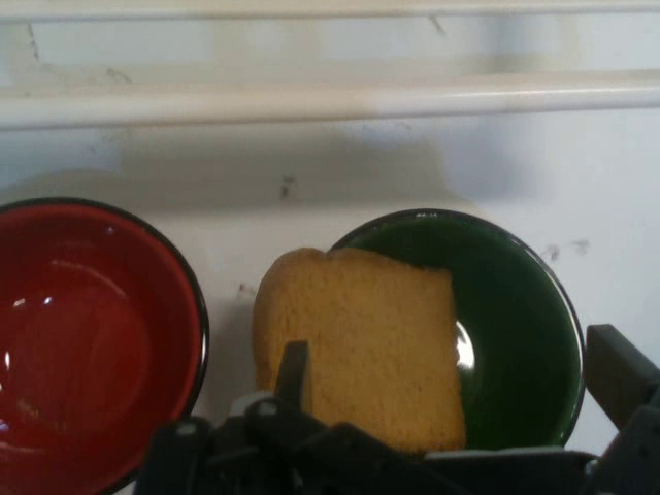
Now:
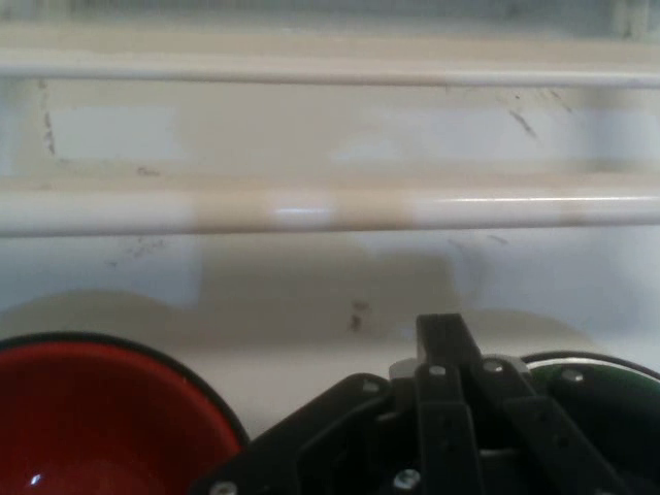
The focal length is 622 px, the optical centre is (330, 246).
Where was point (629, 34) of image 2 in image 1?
out of view
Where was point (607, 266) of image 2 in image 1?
[493, 147]
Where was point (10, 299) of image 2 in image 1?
[16, 172]
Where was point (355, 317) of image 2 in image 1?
[284, 187]
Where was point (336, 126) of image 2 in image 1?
[276, 26]
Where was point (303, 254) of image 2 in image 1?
[245, 138]
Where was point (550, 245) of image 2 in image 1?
[448, 130]
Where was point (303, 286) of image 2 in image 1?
[244, 163]
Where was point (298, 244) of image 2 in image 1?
[241, 130]
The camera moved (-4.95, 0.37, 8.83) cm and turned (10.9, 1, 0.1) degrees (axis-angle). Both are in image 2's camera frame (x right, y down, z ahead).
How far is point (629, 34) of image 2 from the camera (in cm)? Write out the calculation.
In image 1: out of view, so can't triangulate
Depth ≈ 43.2 cm
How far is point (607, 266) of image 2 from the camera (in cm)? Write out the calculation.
In image 1: (493, 147)
Lens distortion: small
Corrected for the turn = (493, 147) rotated by (-10.9, -1, -0.1) degrees = (479, 266)
Disparity in x = 479 − 607 = -128 px
Pixels from centre = 479 − 330 = 149 px
Depth = (focal length × move right − pixels from centre × move ahead) / disparity = (622 × (-4.95) − 149 × 8.83) / (-128) = (-3078.9 − 1315.67) / (-128) = -4394.57 / (-128) = 34.3 cm
